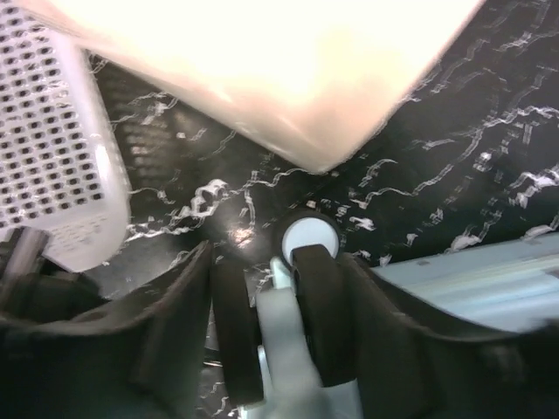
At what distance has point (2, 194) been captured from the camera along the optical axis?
1.017 ft

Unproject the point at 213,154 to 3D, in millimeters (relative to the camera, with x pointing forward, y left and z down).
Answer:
(317, 64, -55)

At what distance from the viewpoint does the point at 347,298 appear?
4.24 inches

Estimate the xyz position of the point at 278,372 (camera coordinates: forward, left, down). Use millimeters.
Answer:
(118, 2, 55)

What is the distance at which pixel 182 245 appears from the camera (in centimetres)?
32.6

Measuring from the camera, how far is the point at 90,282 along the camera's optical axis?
0.143 metres

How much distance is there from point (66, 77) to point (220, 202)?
155 millimetres

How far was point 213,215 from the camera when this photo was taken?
32.3 cm

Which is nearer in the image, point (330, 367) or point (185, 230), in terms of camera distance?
point (330, 367)

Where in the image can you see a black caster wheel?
(310,237)

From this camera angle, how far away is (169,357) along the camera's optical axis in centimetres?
6.9

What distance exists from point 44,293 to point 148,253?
20.6 cm

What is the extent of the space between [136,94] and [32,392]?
31.8cm

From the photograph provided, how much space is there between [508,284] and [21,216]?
0.404m

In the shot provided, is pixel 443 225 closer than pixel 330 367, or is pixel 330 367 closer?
pixel 330 367

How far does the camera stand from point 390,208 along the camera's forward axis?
327mm

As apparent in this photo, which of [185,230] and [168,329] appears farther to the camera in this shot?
[185,230]

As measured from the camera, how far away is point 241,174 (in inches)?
12.59
